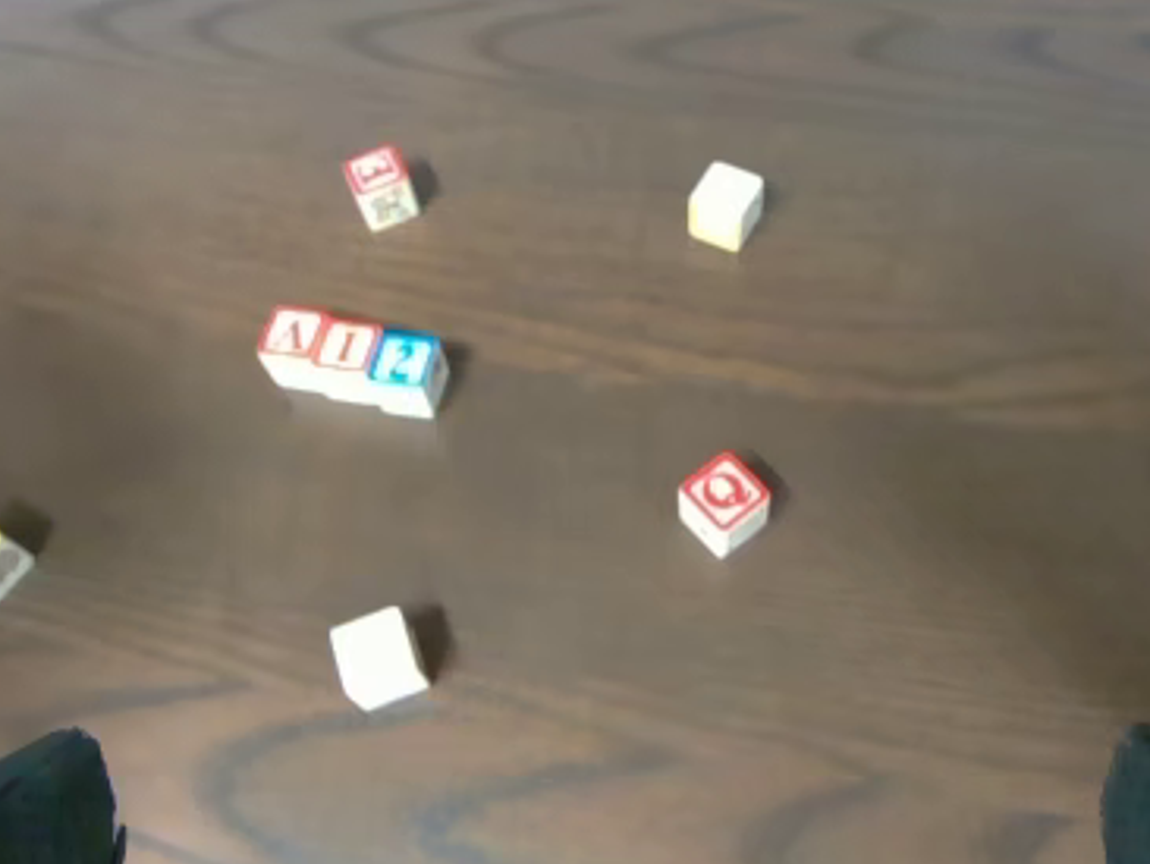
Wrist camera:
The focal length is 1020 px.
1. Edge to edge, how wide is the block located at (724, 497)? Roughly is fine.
36 millimeters
